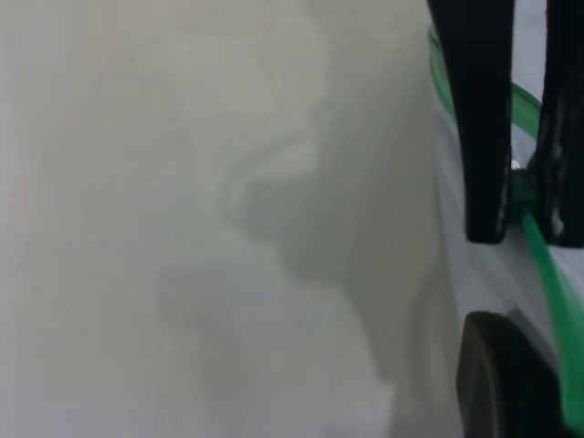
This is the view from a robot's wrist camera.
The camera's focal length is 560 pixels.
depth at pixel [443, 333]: 26 cm
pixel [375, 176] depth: 30 cm
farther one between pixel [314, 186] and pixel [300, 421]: pixel [314, 186]
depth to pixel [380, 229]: 28 cm
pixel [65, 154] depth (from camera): 33 cm
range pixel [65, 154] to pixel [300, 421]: 20 cm
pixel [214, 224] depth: 29 cm
